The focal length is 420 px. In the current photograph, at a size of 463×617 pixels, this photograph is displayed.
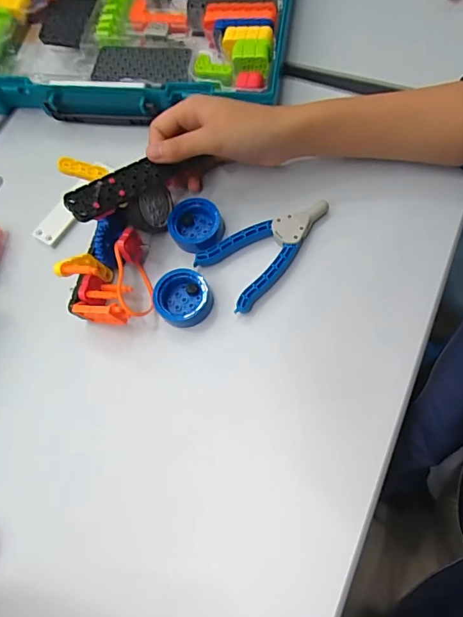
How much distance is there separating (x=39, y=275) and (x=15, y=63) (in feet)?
0.847

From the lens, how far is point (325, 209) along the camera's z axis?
39.0 cm

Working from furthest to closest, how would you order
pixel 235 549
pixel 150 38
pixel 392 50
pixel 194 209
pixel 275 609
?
pixel 392 50, pixel 150 38, pixel 194 209, pixel 235 549, pixel 275 609

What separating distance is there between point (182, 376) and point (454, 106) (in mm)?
332

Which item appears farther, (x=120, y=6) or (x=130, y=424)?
(x=120, y=6)

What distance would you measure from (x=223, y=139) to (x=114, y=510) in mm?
322

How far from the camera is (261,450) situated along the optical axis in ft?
1.186

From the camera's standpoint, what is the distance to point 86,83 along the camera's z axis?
0.456 meters

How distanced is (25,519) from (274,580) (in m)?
0.202

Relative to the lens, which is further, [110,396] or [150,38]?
[150,38]

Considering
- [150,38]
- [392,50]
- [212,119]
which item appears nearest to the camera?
[212,119]

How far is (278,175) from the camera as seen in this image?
16.65 inches

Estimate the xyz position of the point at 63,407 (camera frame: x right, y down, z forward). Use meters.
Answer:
(-0.140, 0.086, 0.374)

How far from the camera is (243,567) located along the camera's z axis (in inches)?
12.63

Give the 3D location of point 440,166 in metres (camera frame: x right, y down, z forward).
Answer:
(0.201, -0.136, 0.388)

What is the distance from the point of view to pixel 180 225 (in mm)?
413

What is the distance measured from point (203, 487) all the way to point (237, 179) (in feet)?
0.958

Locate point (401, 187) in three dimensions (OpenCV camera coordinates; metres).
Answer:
(0.166, -0.117, 0.396)

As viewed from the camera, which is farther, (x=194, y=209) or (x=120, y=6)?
(x=120, y=6)

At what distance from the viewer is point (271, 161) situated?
0.394m

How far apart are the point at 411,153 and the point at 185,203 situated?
0.217 metres

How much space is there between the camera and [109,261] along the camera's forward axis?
0.394m

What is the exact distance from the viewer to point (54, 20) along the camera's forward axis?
505 millimetres
